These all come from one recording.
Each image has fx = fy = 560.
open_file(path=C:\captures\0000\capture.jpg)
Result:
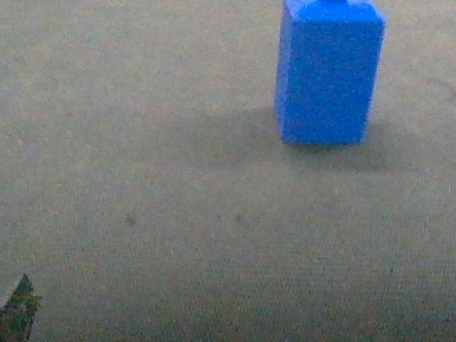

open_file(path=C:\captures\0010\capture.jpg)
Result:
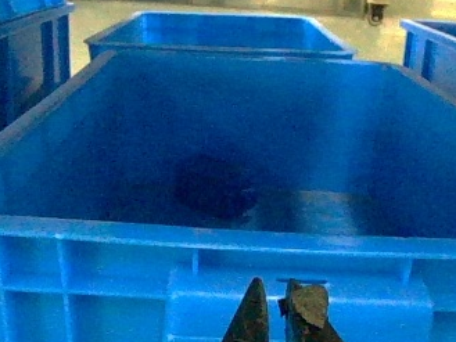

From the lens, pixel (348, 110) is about 61.4 cm away.
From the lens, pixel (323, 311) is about 9.0 cm away.
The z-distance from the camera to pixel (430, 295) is 21.3 cm.
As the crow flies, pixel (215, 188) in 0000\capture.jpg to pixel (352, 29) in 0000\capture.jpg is 10.3 cm.
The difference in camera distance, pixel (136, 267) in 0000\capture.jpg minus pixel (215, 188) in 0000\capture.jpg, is -4.0 cm.
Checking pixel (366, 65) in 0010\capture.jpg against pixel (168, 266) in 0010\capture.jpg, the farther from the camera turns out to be pixel (366, 65) in 0010\capture.jpg.
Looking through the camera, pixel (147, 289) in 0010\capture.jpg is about 22.0 cm away.
